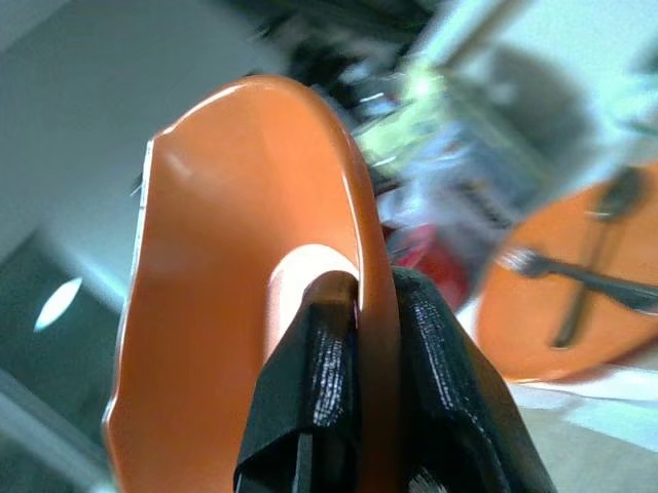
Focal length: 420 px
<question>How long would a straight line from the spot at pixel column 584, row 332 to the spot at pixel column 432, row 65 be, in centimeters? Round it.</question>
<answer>about 39 centimeters</answer>
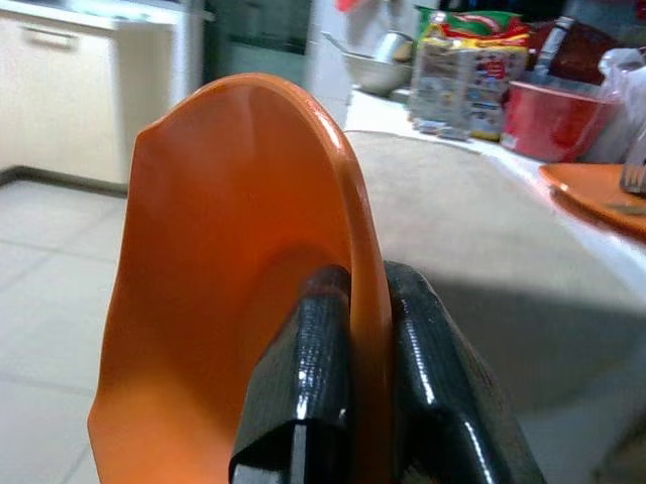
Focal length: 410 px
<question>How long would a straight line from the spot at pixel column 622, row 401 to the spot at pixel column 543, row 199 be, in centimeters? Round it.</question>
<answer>about 18 centimeters</answer>
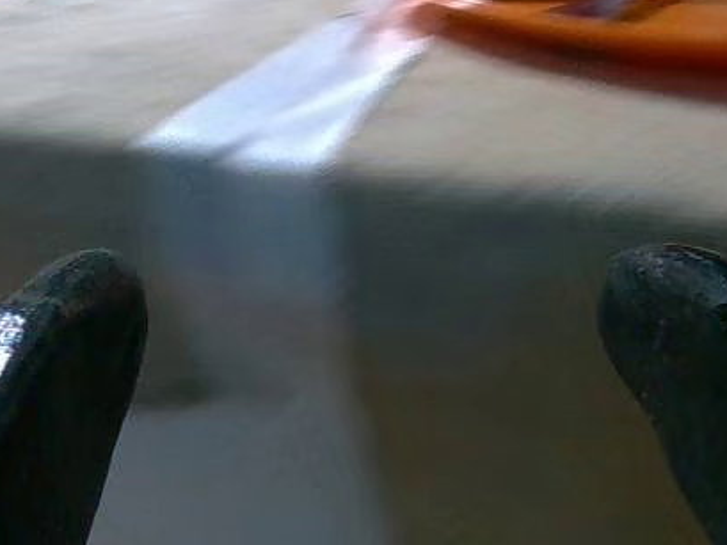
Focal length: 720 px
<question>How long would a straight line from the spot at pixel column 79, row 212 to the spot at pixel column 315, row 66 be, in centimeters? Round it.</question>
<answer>about 8 centimeters</answer>
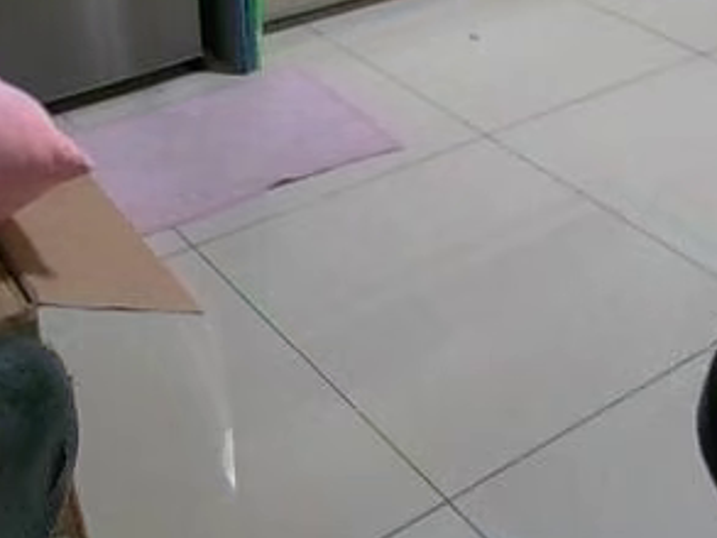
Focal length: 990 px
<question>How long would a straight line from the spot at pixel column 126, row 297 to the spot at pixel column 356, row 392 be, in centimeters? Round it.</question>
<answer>about 39 centimeters</answer>
